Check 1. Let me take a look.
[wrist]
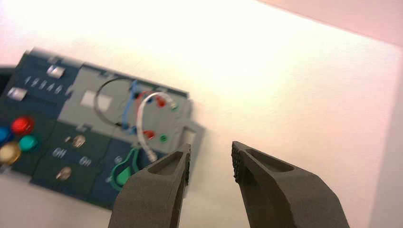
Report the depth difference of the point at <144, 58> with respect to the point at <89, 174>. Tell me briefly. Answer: By about 5.2 inches.
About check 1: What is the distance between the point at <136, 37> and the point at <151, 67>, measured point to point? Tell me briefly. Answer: Around 3.3 inches.
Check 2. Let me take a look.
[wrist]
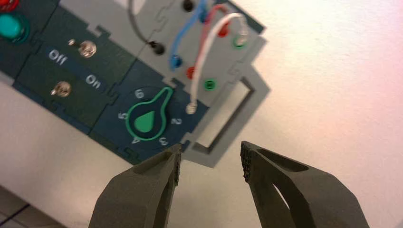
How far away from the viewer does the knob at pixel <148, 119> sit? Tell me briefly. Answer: That's 8.4 inches.
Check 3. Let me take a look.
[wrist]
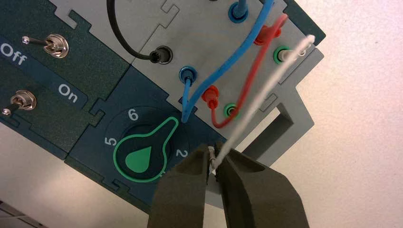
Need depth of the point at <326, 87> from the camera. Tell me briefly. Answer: About 9.6 inches.
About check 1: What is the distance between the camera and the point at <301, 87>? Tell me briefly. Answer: It's about 17.5 inches away.
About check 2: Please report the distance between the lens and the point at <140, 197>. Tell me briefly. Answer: The point at <140, 197> sits about 2.8 inches away.
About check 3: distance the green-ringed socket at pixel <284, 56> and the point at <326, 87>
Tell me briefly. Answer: Approximately 5.3 inches.
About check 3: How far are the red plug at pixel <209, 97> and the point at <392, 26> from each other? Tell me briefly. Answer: approx 9.3 inches
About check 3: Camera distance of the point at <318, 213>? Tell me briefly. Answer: Roughly 12.0 inches.
